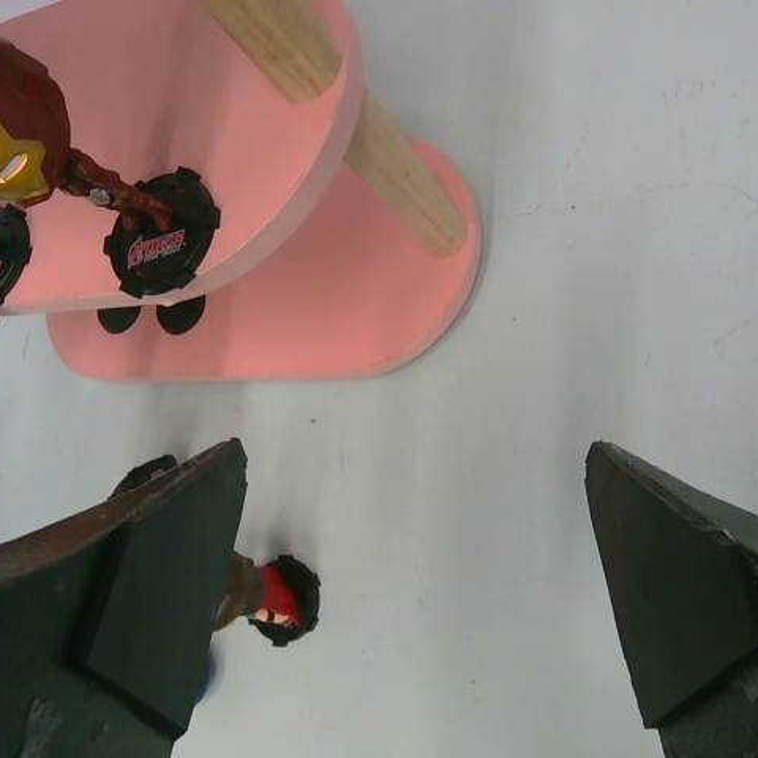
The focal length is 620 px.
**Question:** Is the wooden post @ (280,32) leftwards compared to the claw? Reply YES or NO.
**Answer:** YES

